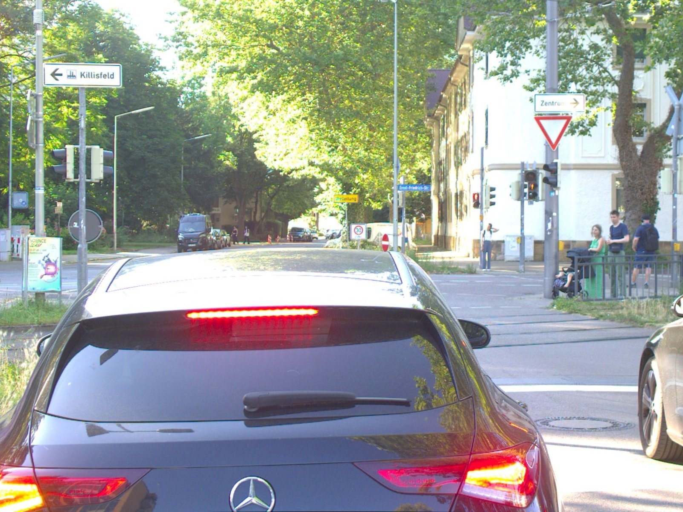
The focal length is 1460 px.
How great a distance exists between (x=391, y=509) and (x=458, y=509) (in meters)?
0.21

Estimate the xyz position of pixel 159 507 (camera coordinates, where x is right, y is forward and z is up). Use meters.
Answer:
(-0.45, 3.62, -0.62)

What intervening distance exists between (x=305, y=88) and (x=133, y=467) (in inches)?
2450

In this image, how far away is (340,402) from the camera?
3.84m

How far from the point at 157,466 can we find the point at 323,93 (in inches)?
2628

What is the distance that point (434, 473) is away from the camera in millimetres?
3620

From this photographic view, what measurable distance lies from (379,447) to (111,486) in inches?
26.5

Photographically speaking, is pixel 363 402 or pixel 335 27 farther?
pixel 335 27

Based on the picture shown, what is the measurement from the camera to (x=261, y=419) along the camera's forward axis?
3750 millimetres

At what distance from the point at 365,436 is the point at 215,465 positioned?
406 mm

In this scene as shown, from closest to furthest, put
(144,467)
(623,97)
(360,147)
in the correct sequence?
1. (144,467)
2. (623,97)
3. (360,147)

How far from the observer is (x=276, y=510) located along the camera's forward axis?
139 inches

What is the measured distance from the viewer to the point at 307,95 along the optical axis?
2593 inches

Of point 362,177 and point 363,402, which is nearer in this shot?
point 363,402

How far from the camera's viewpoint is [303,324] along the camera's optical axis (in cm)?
404

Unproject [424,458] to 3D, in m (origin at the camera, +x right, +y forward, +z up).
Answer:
(0.21, 3.72, -0.51)

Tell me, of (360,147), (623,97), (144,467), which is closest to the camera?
(144,467)

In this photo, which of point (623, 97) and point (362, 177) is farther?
point (362, 177)

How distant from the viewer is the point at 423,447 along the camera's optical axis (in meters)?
3.75

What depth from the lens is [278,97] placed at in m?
66.1

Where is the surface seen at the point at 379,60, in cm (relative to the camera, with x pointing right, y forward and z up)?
(162, 6231, 827)

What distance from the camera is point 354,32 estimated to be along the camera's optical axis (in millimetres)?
63935

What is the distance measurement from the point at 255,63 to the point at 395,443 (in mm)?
68469
